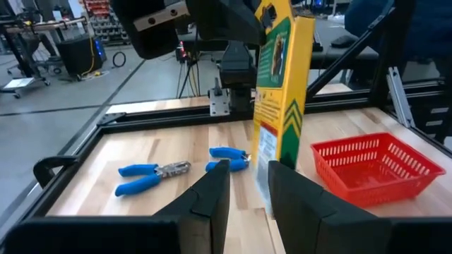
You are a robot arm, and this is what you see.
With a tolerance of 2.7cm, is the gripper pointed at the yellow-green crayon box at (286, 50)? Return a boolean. false
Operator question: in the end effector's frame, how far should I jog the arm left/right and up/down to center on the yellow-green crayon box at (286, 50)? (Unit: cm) 1.8 to the right, 5.3 up
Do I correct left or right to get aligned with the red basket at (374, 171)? right
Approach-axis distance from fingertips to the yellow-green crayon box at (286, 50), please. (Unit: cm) 1.9
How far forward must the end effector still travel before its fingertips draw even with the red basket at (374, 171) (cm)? 26.1
